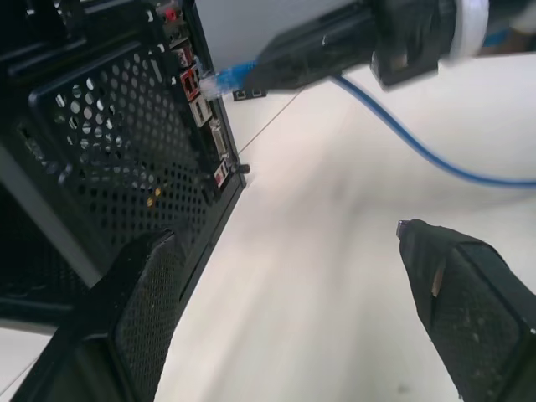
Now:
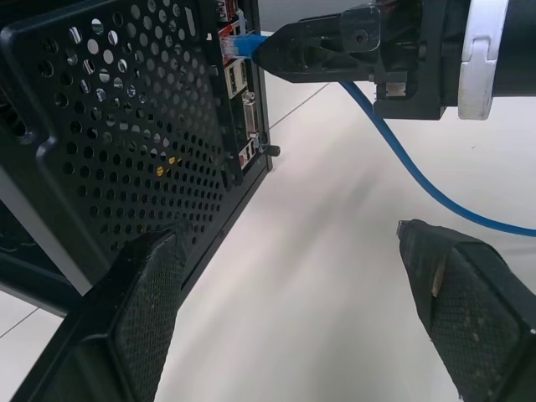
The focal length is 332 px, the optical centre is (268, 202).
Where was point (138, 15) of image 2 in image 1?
[118, 72]
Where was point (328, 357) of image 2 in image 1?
[315, 321]
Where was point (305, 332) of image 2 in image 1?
[293, 307]
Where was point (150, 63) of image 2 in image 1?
[131, 106]
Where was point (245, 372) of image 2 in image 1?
[248, 347]
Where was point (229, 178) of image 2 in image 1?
[209, 195]
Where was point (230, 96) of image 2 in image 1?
[199, 125]
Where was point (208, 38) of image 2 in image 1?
[173, 82]
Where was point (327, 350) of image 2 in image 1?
[313, 316]
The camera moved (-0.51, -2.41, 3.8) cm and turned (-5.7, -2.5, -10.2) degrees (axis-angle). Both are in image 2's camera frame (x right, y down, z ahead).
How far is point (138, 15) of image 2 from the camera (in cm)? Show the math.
Match in image 1: (118, 72)
Lens distortion: small
Without the rotation = (118, 72) rotated by (5.7, 2.5, 10.2) degrees = (157, 11)
Disparity in x = 157 - 138 = 19 px
Pixels from centre = 157 - 268 = -111 px
Depth = (focal length * move right - pixels from centre * move ahead) / disparity = (332 * (-0.51) - (-111) * 3.8) / 19 = (-169.32 - (-421.8)) / 19 = 252.48 / 19 = 13.3 cm
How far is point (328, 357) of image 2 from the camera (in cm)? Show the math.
Match in image 1: (315, 321)
Lens distortion: small
Without the rotation = (315, 321) rotated by (5.7, 2.5, 10.2) degrees = (310, 293)
Disparity in y = 293 - 357 = -64 px
Pixels from centre = 293 - 202 = 91 px
Depth = (focal length * move down - pixels from centre * move ahead) / disparity = (332 * (-2.41) - 91 * 3.8) / (-64) = (-800.12 - 345.8) / (-64) = -1145.92 / (-64) = 17.9 cm
